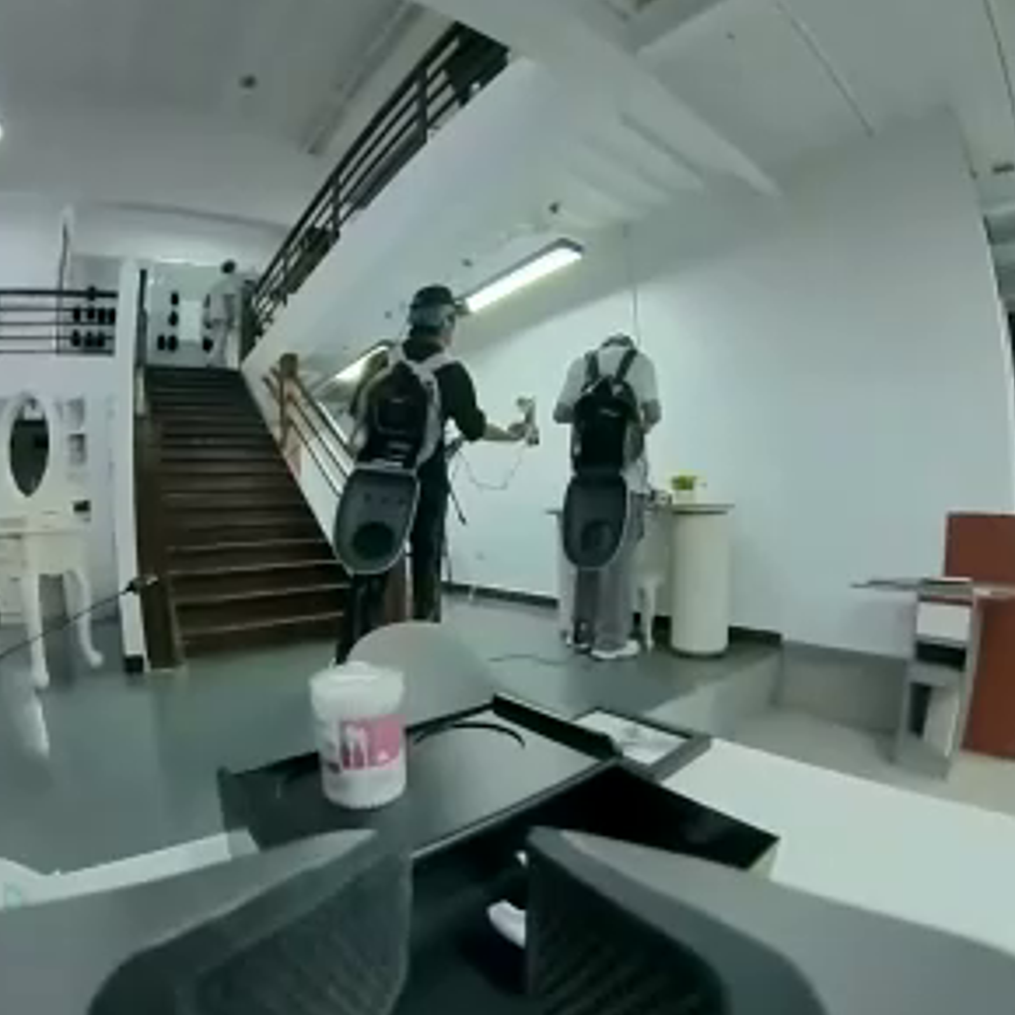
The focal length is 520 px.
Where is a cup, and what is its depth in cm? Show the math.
Pixel: (358, 733)
Endpoints: (316, 735), (404, 735)
Span in pixels = 404 − 316 = 88 px
Real span ≈ 5.2 cm
Depth = focal length × real span / span in pixels = 520 × 5.2 / 88 = 30.7 cm
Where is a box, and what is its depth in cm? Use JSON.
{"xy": [544, 810], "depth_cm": 31.3}
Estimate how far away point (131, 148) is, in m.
4.587
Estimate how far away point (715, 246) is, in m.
2.596
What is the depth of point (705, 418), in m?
2.839
